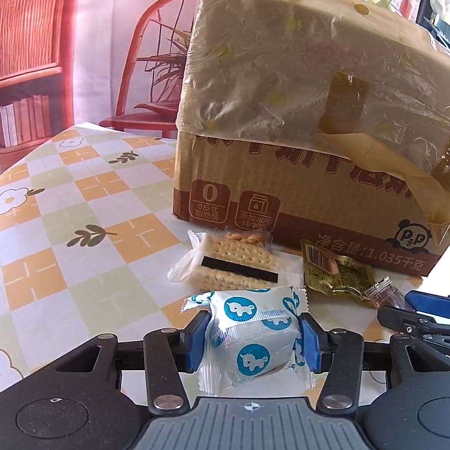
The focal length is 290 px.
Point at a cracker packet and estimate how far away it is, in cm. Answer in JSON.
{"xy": [218, 263], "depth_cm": 21.7}
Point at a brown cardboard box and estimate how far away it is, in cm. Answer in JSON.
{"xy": [295, 194], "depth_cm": 24.0}
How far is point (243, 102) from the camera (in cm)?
19.1
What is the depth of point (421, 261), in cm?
27.0
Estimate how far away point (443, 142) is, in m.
0.186
